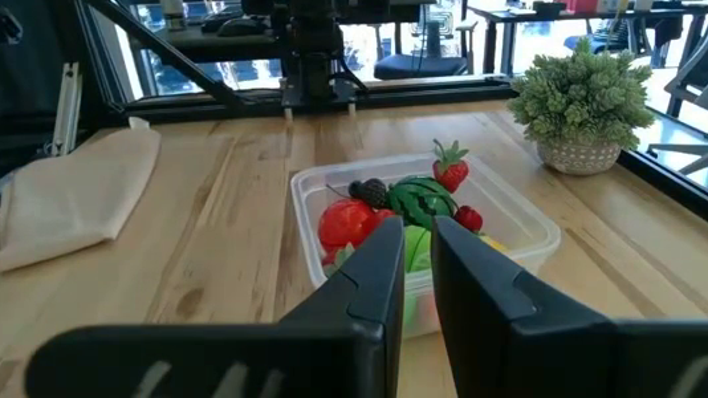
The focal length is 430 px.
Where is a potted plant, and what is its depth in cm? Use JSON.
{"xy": [578, 105], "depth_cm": 47.3}
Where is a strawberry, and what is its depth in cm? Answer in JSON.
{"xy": [448, 167], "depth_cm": 40.2}
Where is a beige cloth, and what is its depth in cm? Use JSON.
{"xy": [72, 194], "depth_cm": 50.9}
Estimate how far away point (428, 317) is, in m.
0.297
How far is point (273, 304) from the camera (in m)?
0.348
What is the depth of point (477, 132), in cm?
69.4
